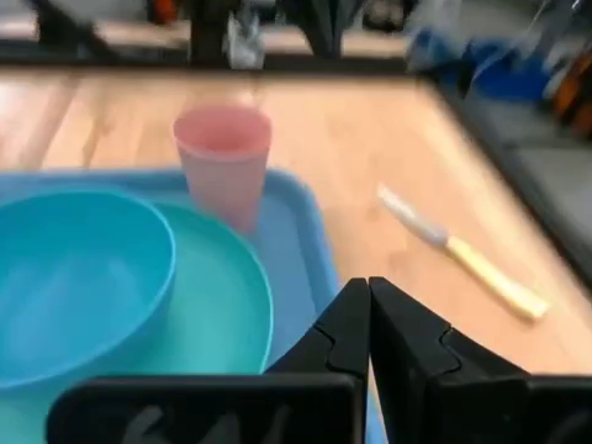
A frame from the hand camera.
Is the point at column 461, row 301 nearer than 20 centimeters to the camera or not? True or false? false
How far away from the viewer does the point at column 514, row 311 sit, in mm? Approximately 351 millimeters.
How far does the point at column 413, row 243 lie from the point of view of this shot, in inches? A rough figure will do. It's about 16 inches away.
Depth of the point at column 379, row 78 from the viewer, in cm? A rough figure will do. About 67 centimeters from the camera.
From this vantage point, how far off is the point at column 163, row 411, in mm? Depth: 36 millimeters.
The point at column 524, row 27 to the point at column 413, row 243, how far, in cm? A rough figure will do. I'd say 404 centimeters.
